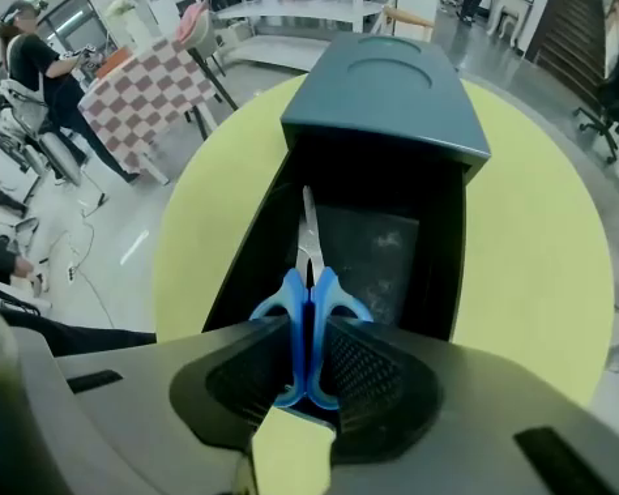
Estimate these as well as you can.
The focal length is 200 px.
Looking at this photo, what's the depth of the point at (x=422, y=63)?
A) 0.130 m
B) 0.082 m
A
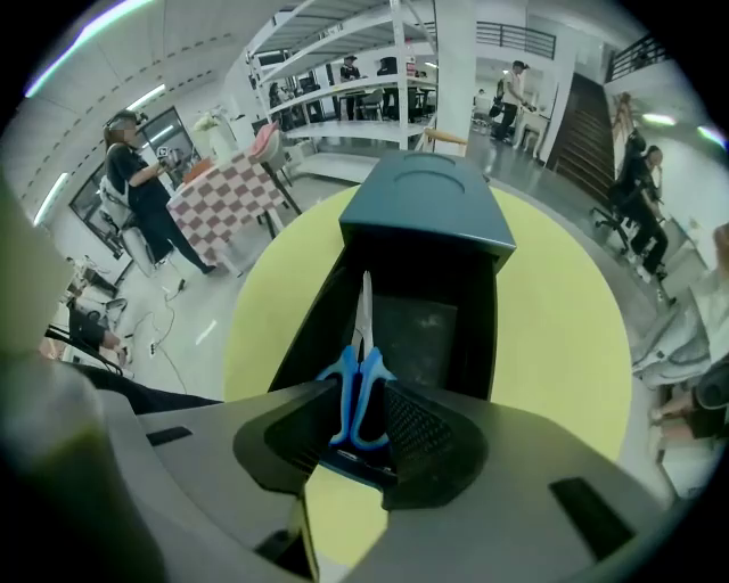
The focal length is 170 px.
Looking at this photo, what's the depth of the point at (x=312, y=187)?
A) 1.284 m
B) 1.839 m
B
